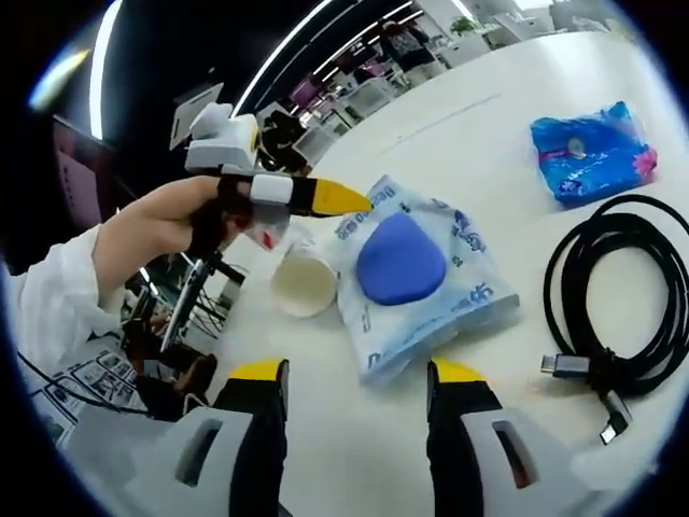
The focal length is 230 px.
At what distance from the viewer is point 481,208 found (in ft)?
0.552

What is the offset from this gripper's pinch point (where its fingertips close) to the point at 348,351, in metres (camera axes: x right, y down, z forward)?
(-0.018, 0.020, 0.055)

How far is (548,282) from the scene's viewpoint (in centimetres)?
9.6

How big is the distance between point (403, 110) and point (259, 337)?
0.693m

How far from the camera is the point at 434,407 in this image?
75mm

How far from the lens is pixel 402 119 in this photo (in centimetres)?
50.8

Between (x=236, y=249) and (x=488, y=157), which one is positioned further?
(x=236, y=249)

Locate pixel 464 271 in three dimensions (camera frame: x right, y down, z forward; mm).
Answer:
(76, 6, 146)

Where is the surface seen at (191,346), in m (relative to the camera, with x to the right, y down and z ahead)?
(-1.297, 0.658, 1.357)

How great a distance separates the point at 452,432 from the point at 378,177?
36.6 cm

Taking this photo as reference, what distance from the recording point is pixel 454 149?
0.816ft

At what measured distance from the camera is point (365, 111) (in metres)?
2.323

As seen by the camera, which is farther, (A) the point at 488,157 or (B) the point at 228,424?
(A) the point at 488,157

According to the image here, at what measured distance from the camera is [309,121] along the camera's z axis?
9.929 feet

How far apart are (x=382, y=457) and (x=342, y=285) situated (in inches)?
6.31

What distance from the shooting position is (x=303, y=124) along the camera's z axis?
2.881m

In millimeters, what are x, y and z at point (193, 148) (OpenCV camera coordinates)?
(-153, -108, 153)

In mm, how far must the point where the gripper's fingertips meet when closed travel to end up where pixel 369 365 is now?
12

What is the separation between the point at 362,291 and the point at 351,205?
79 mm

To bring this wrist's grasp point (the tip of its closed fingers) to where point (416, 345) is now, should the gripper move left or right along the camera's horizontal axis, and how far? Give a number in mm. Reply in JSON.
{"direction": "right", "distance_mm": 22}

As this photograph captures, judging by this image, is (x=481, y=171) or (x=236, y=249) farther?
(x=236, y=249)

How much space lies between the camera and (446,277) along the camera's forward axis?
152 mm

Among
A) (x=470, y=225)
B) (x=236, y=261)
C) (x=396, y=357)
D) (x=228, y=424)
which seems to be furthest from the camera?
(x=236, y=261)

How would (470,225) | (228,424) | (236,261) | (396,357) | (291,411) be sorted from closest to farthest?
(228,424) → (396,357) → (470,225) → (291,411) → (236,261)

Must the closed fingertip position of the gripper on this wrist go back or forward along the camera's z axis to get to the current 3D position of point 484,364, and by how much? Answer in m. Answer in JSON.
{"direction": "back", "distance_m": 0.025}

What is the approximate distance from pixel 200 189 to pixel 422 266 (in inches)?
7.45

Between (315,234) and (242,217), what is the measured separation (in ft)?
0.704
